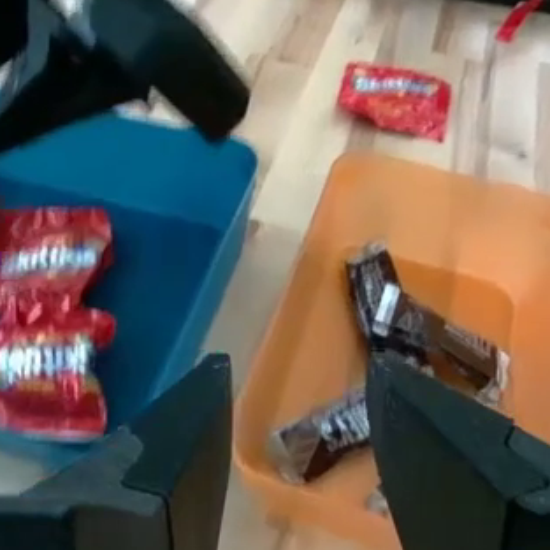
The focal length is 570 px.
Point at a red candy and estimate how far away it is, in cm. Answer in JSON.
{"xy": [394, 95], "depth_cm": 43.2}
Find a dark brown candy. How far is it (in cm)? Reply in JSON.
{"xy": [317, 440], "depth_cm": 26.2}
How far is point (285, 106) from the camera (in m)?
0.44
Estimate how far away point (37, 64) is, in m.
0.21
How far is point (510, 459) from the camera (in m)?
0.07
